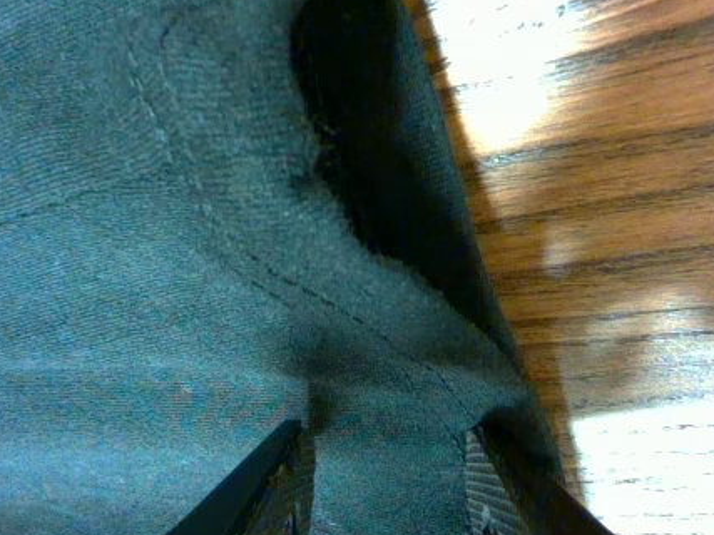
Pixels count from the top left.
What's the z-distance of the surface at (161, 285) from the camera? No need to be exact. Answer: 95 mm.
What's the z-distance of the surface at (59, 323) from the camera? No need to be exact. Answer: 108 mm.
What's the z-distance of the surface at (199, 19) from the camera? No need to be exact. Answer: 72 mm.
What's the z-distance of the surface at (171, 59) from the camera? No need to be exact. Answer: 75 mm.
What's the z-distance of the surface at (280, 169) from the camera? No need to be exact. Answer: 76 mm.
